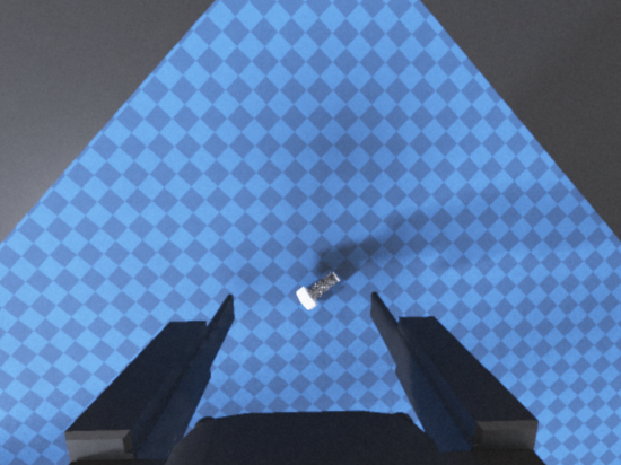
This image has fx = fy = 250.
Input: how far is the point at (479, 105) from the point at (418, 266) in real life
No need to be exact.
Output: 0.10 metres
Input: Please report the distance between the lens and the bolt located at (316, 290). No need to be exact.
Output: 0.15 metres
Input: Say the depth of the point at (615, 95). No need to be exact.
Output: 0.85 metres
